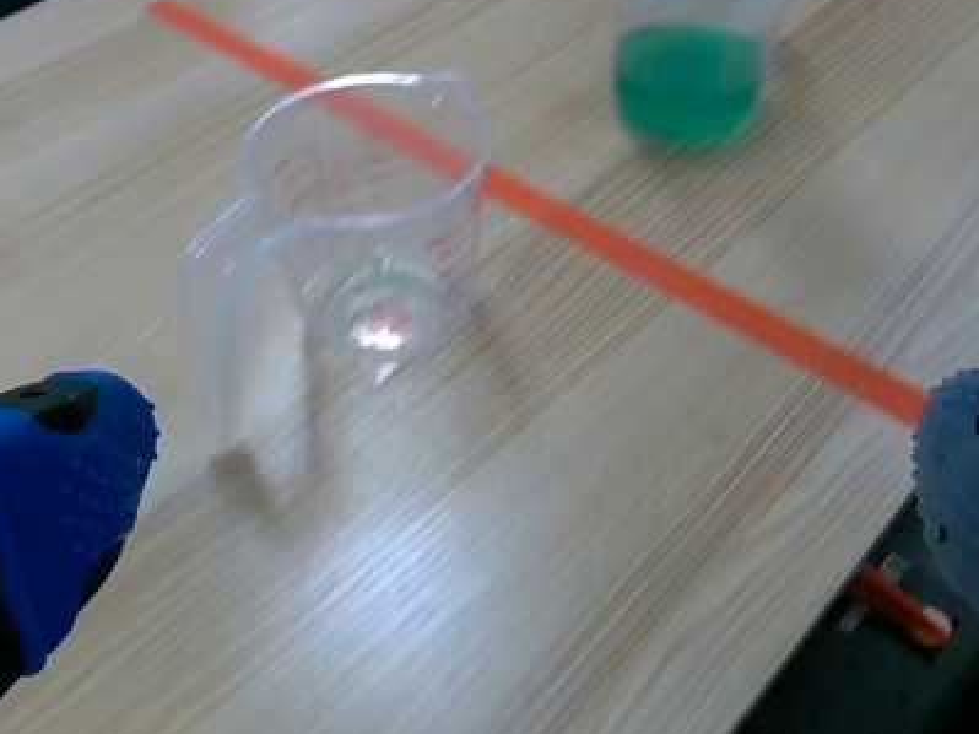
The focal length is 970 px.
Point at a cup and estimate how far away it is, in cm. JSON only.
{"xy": [700, 72], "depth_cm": 46.3}
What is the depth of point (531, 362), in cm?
39.1
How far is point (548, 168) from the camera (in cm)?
47.7
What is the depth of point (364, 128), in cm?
39.6
